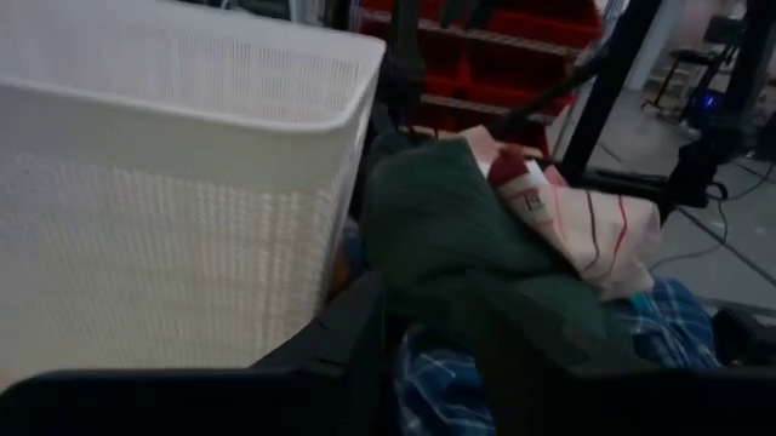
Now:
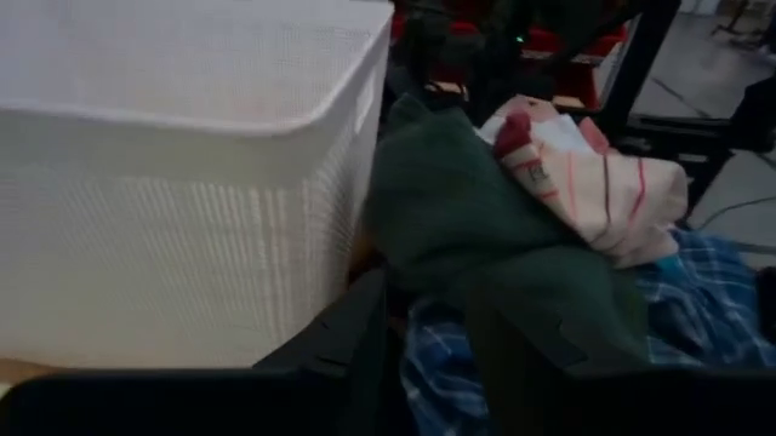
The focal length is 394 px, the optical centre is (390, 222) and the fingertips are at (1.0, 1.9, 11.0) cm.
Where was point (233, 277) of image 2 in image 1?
[229, 290]
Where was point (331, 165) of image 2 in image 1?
[338, 180]
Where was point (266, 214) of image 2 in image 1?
[275, 222]
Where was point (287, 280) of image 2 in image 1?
[285, 297]
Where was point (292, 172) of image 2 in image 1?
[309, 177]
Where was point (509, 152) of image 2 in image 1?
[505, 182]
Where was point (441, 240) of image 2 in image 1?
[444, 261]
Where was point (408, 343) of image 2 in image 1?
[403, 371]
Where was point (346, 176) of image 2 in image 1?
[342, 199]
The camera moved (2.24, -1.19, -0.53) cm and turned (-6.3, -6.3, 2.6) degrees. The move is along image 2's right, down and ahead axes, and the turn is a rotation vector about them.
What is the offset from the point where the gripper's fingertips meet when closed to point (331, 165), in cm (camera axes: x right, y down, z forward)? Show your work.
Same point in image 1: (338, 180)
Lens distortion: small
Without the rotation = (338, 180) rotated by (6.3, 6.3, -2.6) degrees = (378, 137)
Disparity in x = 378 - 331 = 47 px
Pixels from centre = 378 - 390 = -12 px
Depth = (focal length * move right - pixels from centre * move ahead) / disparity = (394 * 2.24 - (-12) * (-0.53)) / 47 = (882.56 - 6.36) / 47 = 876.2 / 47 = 18.6 cm
Right of the camera = (x - centre x) * depth / focal length = (331 - 390) * 18.6 / 394 = -2.8 cm
Down from the camera = (y - centre y) * depth / focal length = (165 - 222) * 18.6 / 394 = -2.7 cm
From the fingertips = (right, down, depth) - fingertips = (-2.8, -2.7, 18.6) - (1.0, 1.9, 11.0) = (-3.8, -4.6, 7.6) cm
Would the fingertips close on that exact spot? no
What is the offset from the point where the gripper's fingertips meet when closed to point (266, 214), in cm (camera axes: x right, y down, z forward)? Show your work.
Same point in image 1: (275, 222)
Lens distortion: small
Without the rotation = (275, 222) rotated by (6.3, 6.3, -2.6) degrees = (319, 183)
Disparity in x = 319 - 266 = 53 px
Pixels from centre = 319 - 390 = -71 px
Depth = (focal length * move right - pixels from centre * move ahead) / disparity = (394 * 2.24 - (-71) * (-0.53)) / 53 = (882.56 - 37.63) / 53 = 844.93 / 53 = 15.9 cm
Right of the camera = (x - centre x) * depth / focal length = (266 - 390) * 15.9 / 394 = -5.0 cm
Down from the camera = (y - centre y) * depth / focal length = (214 - 222) * 15.9 / 394 = -0.3 cm
From the fingertips = (right, down, depth) - fingertips = (-5.0, -0.3, 15.9) - (1.0, 1.9, 11.0) = (-6.0, -2.2, 4.9) cm
Would the fingertips close on that exact spot? no
